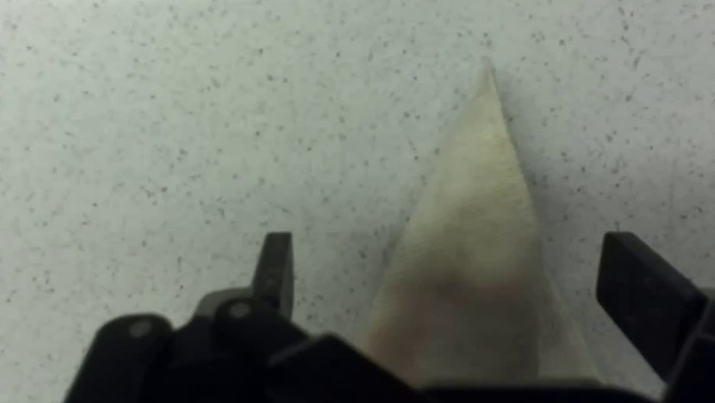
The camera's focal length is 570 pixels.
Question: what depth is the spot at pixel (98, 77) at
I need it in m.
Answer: I'd say 0.196 m.

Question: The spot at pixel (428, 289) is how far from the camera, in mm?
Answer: The spot at pixel (428, 289) sits about 210 mm away.

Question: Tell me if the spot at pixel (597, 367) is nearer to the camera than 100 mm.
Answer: No

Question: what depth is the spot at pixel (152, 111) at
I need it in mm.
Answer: About 199 mm.

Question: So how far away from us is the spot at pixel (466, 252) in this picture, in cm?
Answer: Depth: 20.9 cm.

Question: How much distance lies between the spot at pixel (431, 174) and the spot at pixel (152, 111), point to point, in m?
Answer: The distance is about 0.103 m.

